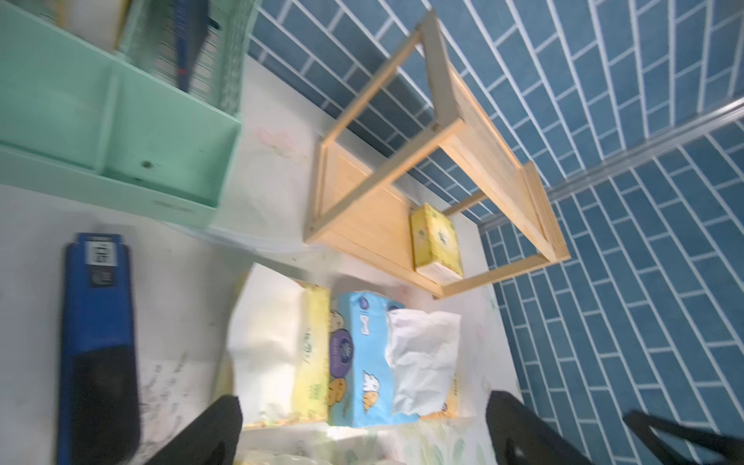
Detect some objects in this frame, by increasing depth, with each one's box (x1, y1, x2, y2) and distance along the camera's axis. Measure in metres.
dark blue object: [57, 233, 140, 465]; 0.150 m
green plastic crate: [0, 0, 257, 227]; 0.206 m
dark blue object: [174, 0, 216, 92]; 0.238 m
yellow box: [213, 273, 331, 429]; 0.240 m
blue plastic package: [328, 291, 418, 427]; 0.271 m
wooden rack: [305, 11, 571, 298]; 0.365 m
yellow box: [410, 203, 464, 284]; 0.441 m

